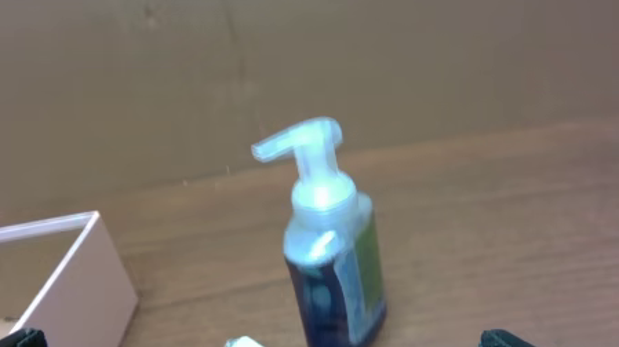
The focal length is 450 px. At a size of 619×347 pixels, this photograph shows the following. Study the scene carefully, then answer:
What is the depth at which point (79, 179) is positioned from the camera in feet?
2.183

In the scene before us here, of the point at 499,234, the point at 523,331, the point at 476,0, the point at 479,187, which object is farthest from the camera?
the point at 476,0

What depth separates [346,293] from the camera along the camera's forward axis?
11.60 inches

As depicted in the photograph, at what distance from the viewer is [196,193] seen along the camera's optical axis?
2.013 ft

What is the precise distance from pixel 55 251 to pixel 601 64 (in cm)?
64.3

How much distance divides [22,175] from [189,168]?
27.8 centimetres

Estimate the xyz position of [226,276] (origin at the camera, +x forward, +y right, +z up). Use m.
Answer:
(0.432, -0.082, -0.101)

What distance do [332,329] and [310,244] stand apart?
0.066 m

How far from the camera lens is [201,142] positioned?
0.635m

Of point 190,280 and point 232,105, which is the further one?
point 232,105

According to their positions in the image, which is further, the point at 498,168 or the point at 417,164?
the point at 417,164

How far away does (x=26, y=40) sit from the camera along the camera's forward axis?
569 mm

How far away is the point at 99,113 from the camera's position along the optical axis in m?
0.616

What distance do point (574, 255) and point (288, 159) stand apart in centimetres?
37.8

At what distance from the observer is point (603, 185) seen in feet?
1.537

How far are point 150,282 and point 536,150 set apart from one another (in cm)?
46.2

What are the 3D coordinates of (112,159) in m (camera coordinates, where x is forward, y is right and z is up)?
(0.650, -0.299, 0.022)

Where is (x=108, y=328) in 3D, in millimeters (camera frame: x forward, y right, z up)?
(354, -169, -131)

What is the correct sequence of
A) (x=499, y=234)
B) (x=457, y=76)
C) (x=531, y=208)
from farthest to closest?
1. (x=457, y=76)
2. (x=531, y=208)
3. (x=499, y=234)

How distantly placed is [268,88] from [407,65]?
0.179 meters

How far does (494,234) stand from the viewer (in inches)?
16.76

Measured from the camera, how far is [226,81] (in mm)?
595

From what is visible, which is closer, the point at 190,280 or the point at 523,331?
the point at 523,331
